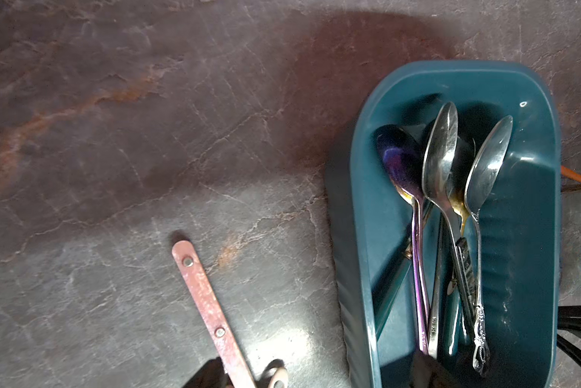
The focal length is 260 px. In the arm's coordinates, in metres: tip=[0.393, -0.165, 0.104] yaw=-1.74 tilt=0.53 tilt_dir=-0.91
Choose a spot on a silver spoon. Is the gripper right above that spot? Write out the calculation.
Silver spoon: pixel (439, 156)
Where the gripper would land: (272, 290)
Error right in the image ≈ 0.107 m
Error up in the image ≈ 0.086 m
Image right, in the arm's axes = (cos(yaw), sin(yaw)) = (cos(-1.74), sin(-1.74)) = (-0.168, -0.986)
Image up, in the arm's axes = (-sin(yaw), cos(yaw)) = (0.986, -0.168)
Move = error right × image right + error up × image up = 0.107 × (-0.168, -0.986) + 0.086 × (0.986, -0.168) = (0.067, -0.120) m
New position = tip + move = (0.393, -0.165) + (0.067, -0.120) = (0.460, -0.285) m
Length of the move = √(0.067² + (-0.120)²) = 0.137 m
Lined up (within 0.02 m)? 0.137 ≥ 0.02, so no
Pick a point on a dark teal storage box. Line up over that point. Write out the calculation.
Dark teal storage box: pixel (492, 90)
Where the gripper would land: (272, 290)
Error right in the image ≈ 0.136 m
Error up in the image ≈ 0.126 m
Image right, in the arm's axes = (cos(yaw), sin(yaw)) = (cos(-1.74), sin(-1.74)) = (-0.168, -0.986)
Image up, in the arm's axes = (-sin(yaw), cos(yaw)) = (0.986, -0.168)
Move = error right × image right + error up × image up = 0.136 × (-0.168, -0.986) + 0.126 × (0.986, -0.168) = (0.101, -0.155) m
New position = tip + move = (0.393, -0.165) + (0.101, -0.155) = (0.494, -0.320) m
Length of the move = √(0.101² + (-0.155)²) = 0.185 m
Lined up before the move (within 0.02 m)? 0.185 ≥ 0.02, so no
